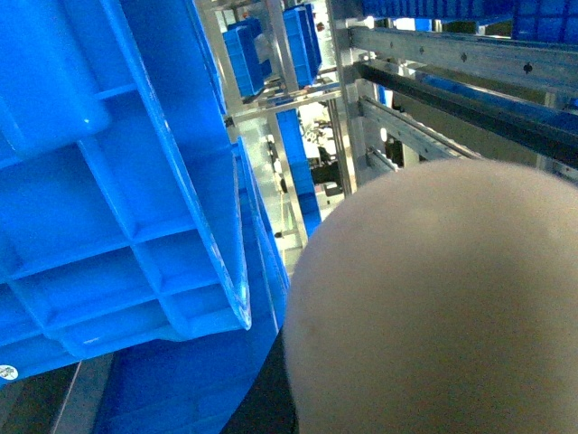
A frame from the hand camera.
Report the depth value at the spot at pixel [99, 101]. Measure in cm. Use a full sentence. The estimated depth of the spot at pixel [99, 101] from the camera is 11.7 centimeters.
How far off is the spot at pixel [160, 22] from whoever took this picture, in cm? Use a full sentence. The spot at pixel [160, 22] has a depth from the camera of 49.5 centimeters.
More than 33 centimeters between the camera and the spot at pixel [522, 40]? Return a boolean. true
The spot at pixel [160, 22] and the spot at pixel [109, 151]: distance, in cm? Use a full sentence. Taking depth into account, the spot at pixel [160, 22] and the spot at pixel [109, 151] are 45.8 centimeters apart.
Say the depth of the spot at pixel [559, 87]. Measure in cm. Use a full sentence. The distance between the lens and the spot at pixel [559, 87] is 36.3 centimeters.
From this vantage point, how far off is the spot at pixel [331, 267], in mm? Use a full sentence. The spot at pixel [331, 267] lies at roughly 68 millimeters from the camera.
